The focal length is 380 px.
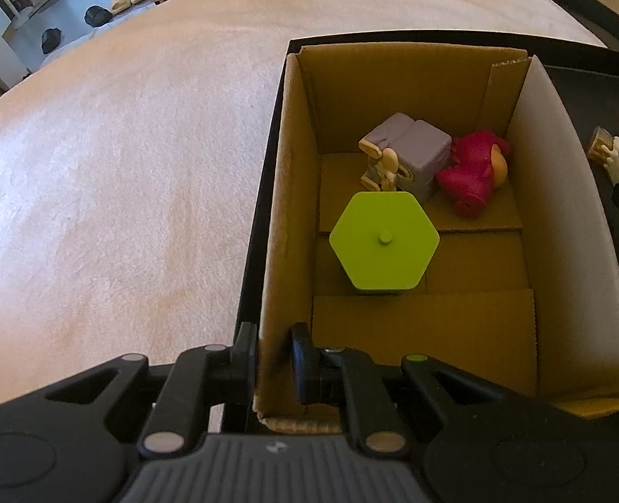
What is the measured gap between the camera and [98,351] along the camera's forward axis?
0.26 metres

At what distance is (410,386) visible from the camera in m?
0.09

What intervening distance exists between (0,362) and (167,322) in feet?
0.70

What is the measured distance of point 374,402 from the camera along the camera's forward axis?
2.93 inches

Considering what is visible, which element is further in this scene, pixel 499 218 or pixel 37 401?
pixel 499 218

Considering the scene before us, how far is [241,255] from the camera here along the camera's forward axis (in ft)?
0.91

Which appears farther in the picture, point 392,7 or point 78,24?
point 78,24

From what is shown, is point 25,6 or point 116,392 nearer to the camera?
point 116,392

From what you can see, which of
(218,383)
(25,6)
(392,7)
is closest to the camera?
(218,383)

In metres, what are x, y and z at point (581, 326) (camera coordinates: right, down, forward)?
(0.138, 0.038, 0.152)

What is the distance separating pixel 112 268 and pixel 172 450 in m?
0.28

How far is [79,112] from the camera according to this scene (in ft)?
1.35

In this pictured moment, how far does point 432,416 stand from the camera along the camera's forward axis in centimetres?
7.1

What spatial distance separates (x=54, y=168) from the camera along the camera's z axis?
0.37m

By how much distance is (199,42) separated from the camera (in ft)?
1.37

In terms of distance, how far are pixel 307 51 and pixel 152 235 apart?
0.636ft

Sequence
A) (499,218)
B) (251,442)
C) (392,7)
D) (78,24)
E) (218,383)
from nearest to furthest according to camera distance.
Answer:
(251,442)
(218,383)
(499,218)
(392,7)
(78,24)

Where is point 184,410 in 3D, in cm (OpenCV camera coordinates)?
(-2.4, 3.2, 6.8)

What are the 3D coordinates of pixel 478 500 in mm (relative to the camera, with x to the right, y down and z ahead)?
(27, 38, 44)

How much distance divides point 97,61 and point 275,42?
0.30 meters

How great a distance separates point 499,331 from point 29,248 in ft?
1.44

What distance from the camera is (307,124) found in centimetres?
22.7

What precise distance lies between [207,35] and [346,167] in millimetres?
308
